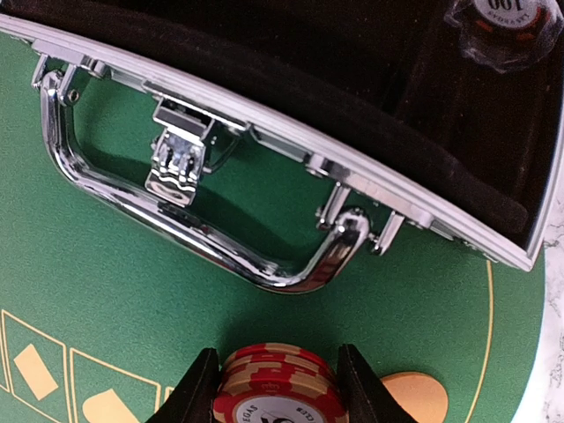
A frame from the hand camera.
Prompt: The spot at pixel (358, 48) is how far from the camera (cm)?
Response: 8.9

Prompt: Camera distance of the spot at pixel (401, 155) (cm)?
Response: 6.1

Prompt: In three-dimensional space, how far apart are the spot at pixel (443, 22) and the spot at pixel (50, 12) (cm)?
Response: 12.5

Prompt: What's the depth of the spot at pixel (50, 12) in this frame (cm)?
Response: 6.0

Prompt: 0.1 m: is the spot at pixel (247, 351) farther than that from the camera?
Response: no

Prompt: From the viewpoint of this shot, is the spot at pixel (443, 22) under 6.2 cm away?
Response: no

